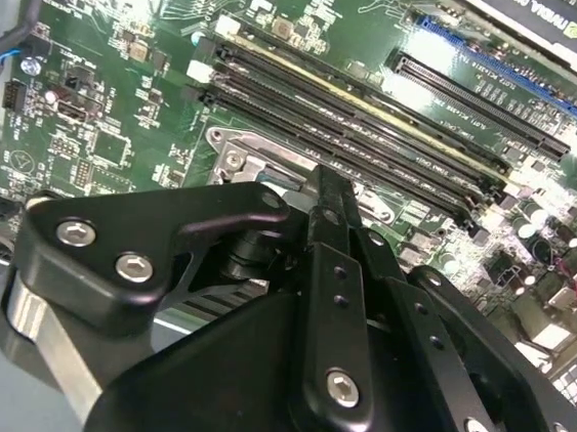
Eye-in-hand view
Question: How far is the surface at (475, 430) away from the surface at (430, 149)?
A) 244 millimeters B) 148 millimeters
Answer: B) 148 millimeters

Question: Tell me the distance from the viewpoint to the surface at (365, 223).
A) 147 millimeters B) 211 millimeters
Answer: B) 211 millimeters

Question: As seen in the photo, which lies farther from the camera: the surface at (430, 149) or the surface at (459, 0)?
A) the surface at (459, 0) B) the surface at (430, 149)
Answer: B) the surface at (430, 149)

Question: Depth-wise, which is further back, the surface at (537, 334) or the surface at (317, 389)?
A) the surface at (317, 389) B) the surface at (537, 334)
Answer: B) the surface at (537, 334)

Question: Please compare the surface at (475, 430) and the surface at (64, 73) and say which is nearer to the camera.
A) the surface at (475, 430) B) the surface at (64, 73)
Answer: A) the surface at (475, 430)

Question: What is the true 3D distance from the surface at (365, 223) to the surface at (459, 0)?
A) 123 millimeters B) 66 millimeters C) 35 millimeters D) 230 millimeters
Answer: A) 123 millimeters

